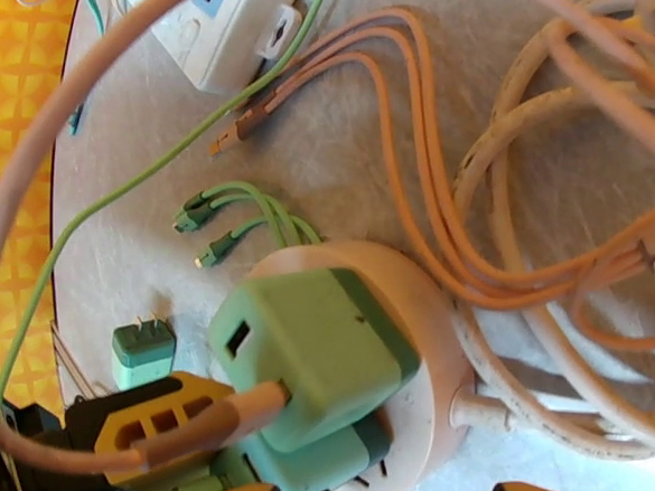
<question>Suppose the round white socket stays put and the loose green plug gets nudged toward it. Seen from the camera, does the loose green plug slide right or left?</question>
<answer>right</answer>
<question>If something moved straight from the lens to each object at the same pace, which trip, to the loose green plug or the round white socket, would be quicker?</question>
<answer>the round white socket</answer>
<question>If something is placed just right of the round white socket in the picture, is it on the side of the round white socket that faces the loose green plug?</question>
<answer>no</answer>
<question>After exchanging the positions of the loose green plug and the round white socket, would the camera see the round white socket as the nearer of the two?</question>
<answer>no</answer>
